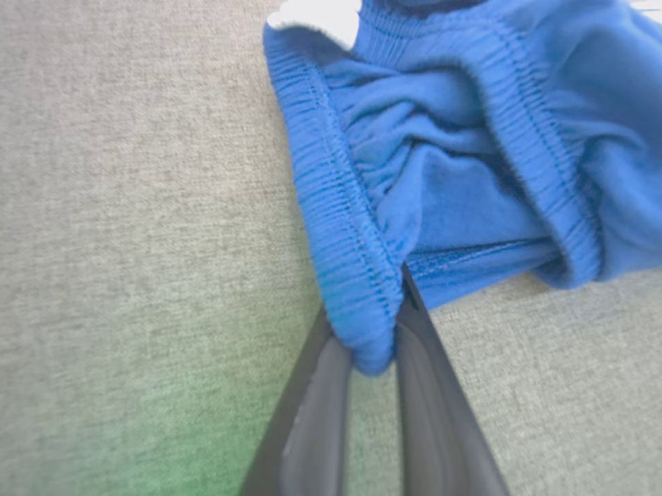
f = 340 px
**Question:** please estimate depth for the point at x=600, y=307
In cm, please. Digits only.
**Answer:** 10.8

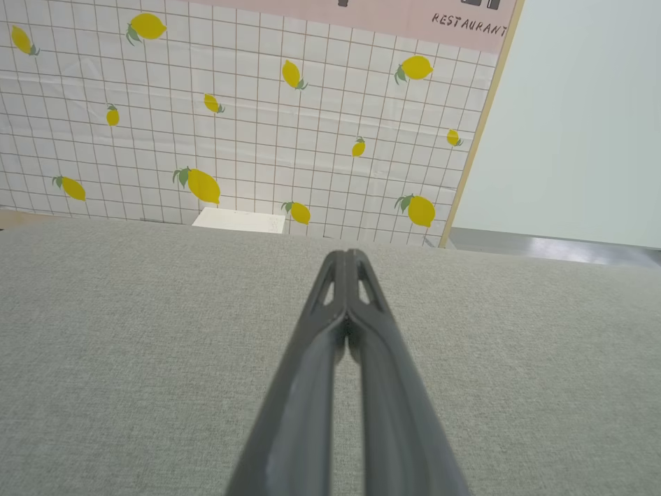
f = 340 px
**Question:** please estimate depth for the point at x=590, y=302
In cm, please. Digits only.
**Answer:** 37.6

